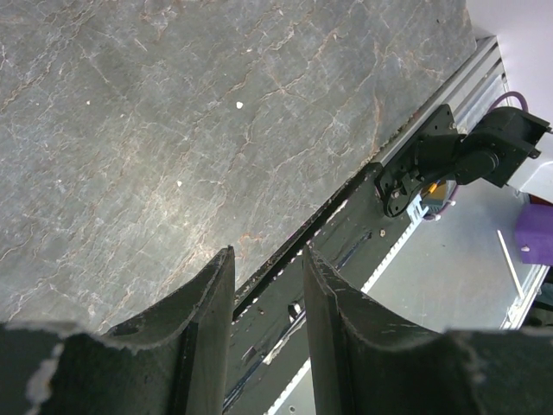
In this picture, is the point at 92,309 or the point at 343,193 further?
the point at 343,193

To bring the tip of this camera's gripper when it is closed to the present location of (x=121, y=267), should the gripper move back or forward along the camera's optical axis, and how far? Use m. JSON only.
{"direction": "forward", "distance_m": 0.162}

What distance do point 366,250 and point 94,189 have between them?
1.103ft

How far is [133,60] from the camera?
30.4 cm

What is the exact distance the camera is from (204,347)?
0.074 meters

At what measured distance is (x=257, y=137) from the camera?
0.381 metres

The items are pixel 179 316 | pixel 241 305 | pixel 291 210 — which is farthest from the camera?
pixel 291 210

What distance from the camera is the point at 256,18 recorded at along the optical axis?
0.369 metres

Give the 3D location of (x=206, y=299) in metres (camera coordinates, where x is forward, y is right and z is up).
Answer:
(0.091, -0.017, -0.023)

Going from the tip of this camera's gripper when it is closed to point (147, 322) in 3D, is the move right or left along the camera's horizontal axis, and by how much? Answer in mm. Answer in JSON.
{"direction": "left", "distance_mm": 24}

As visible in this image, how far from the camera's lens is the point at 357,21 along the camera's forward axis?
0.453 m

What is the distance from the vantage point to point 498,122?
43.5cm

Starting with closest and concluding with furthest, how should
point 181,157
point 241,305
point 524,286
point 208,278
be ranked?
1. point 208,278
2. point 181,157
3. point 241,305
4. point 524,286

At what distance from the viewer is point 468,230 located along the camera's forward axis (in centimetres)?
64.9

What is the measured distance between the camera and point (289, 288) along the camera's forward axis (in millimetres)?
421

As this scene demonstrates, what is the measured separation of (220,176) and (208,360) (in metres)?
0.289

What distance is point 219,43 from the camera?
0.348 m

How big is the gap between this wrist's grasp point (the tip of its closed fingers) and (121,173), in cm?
20.5

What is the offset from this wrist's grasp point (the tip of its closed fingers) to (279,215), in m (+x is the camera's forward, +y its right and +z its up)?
(0.257, 0.006, 0.010)

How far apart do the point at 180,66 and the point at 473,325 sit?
67.1cm

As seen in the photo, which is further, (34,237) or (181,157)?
(181,157)

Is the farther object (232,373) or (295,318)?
(295,318)

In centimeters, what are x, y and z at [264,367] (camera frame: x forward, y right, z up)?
(40.7, -1.3, -17.5)

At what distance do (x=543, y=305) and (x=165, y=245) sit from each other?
3203 mm

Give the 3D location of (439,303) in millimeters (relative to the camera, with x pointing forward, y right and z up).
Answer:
(611, 266, -158)

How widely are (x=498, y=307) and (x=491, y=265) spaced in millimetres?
104

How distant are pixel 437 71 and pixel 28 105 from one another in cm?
53.2
